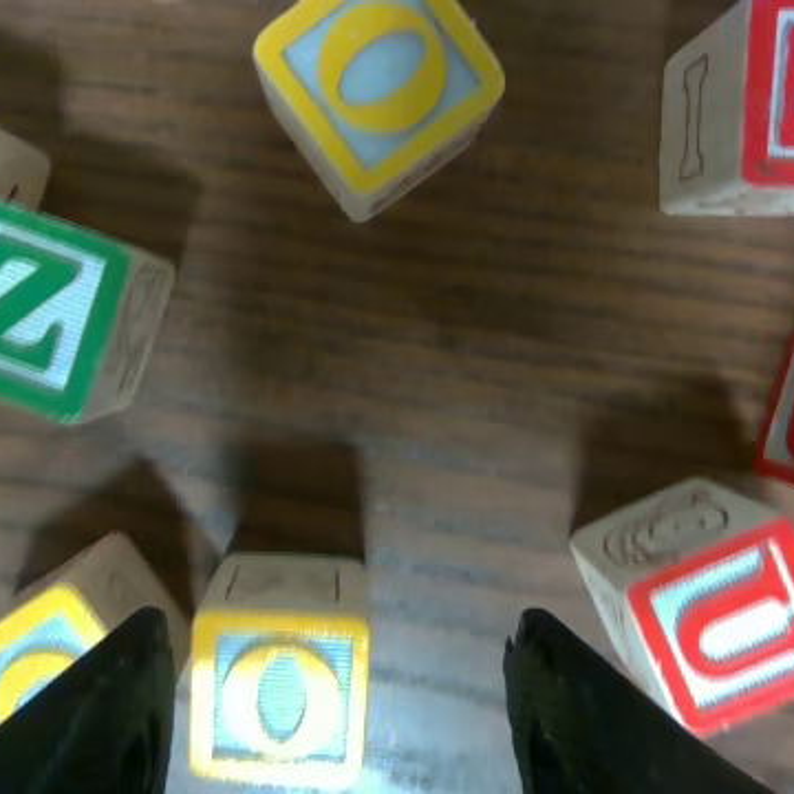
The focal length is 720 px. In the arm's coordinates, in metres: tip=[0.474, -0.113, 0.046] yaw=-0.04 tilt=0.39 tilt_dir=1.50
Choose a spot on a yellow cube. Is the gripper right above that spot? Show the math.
Yellow cube: at (281, 631)
Going straight down, the gripper lands at: (326, 578)
Error right in the picture ≈ -0.008 m
Error up in the picture ≈ -0.006 m
Picture right, in the arm's axes = (cos(yaw), sin(yaw)) = (cos(-0.04), sin(-0.04)) = (0.999, -0.040)
Picture up, in the arm's axes = (-sin(yaw), cos(yaw)) = (0.040, 0.999)
Move = error right · picture right + error up · picture up = -0.008 · (0.999, -0.040) + (-0.006) · (0.040, 0.999) = (-0.008, -0.006) m
Goal = tip + move = (0.474, -0.113) + (-0.008, -0.006) = (0.466, -0.119) m
Distance to move = √((-0.008)² + (-0.006)²) = 0.010 m
Lined up (within 0.02 m)? 0.010 < 0.02, so yes
